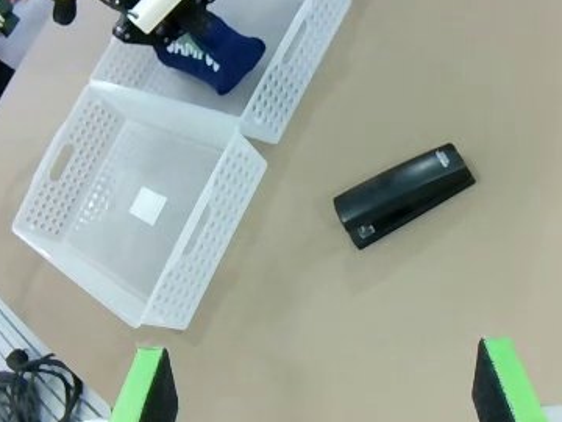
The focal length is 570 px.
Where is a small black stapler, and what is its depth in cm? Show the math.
Position in the image: (383, 203)
Edge pixels: (343, 225), (463, 161)
Apparent span = √((463 − 343)² + (225 − 161)²) = 136 px
Actual span ≈ 11.1 cm
Depth = focal length × actual span / apparent span = 570 × 11.1 / 136 = 46.5 cm
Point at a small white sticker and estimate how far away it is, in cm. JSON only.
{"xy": [150, 203], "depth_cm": 64.5}
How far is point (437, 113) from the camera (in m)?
0.515
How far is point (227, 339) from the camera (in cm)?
52.9
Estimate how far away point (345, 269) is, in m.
0.499
